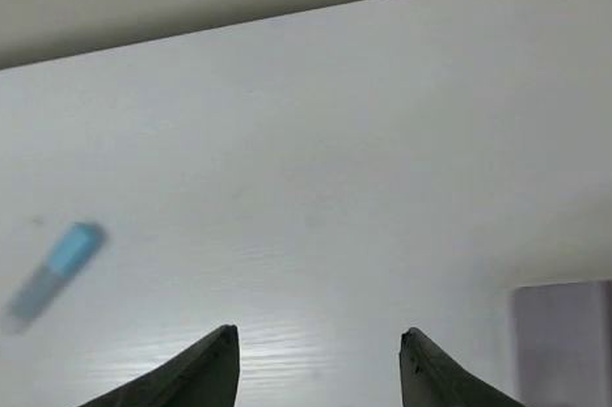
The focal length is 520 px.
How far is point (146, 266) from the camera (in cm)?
43.0
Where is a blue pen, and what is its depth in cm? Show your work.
Position in the image: (83, 240)
Endpoints: (4, 327), (97, 225)
Size in the image = sqrt((97 - 4)^2 + (327 - 225)^2) = 138 px
Physical size: about 12.3 cm
Depth = focal length * physical size / size in the image = 520 * 12.3 / 138 = 46.3 cm
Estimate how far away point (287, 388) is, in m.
0.405
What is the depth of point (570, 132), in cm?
38.4
